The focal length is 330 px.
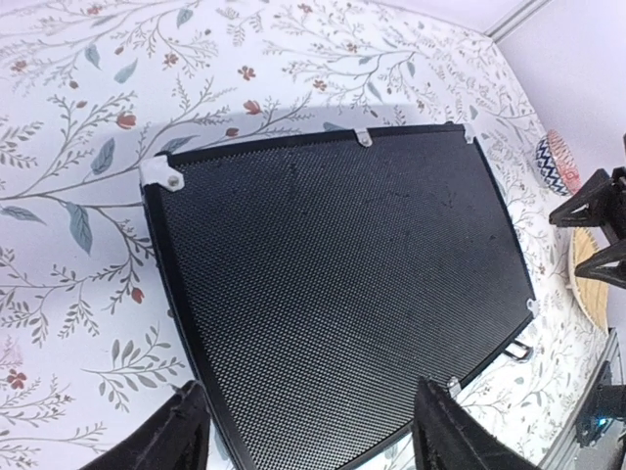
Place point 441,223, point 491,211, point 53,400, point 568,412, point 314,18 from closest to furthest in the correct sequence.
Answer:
point 53,400, point 441,223, point 491,211, point 314,18, point 568,412

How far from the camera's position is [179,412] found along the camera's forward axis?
7.1 centimetres

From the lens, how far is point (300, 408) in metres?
0.157

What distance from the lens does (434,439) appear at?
65 mm

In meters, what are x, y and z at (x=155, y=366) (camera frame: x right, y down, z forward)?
(-0.100, 0.087, 0.186)

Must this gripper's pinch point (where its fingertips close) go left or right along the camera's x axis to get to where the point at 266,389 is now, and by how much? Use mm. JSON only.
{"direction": "left", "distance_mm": 22}

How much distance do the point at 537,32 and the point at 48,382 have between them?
93.3 cm

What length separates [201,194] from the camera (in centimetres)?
16.8

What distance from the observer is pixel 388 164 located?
0.230m

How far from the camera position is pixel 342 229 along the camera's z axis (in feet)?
0.651

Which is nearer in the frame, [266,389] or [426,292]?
[266,389]

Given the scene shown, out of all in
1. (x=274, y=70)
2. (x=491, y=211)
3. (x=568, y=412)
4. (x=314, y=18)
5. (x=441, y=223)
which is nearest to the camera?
(x=441, y=223)

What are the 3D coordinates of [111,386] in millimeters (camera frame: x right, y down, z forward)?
(-126, 99, 170)

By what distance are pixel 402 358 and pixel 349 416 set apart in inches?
1.95

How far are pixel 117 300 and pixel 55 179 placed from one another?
0.322 ft

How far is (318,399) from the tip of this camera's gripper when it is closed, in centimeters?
7.9

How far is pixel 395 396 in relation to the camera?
0.597 ft

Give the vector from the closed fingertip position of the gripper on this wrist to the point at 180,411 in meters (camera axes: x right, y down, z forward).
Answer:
(-0.033, -0.006, -0.022)

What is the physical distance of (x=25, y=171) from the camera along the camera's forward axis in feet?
0.580

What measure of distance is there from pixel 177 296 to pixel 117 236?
8.6 centimetres

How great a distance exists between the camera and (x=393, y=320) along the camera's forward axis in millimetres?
196

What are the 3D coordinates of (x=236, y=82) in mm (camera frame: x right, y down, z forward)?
(-65, -130, 270)

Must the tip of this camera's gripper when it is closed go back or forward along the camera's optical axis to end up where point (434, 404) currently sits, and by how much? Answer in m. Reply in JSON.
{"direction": "back", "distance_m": 0.019}

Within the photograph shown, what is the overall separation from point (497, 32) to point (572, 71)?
197mm

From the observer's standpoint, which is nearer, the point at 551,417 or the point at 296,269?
the point at 296,269

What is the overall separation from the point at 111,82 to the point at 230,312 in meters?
0.212
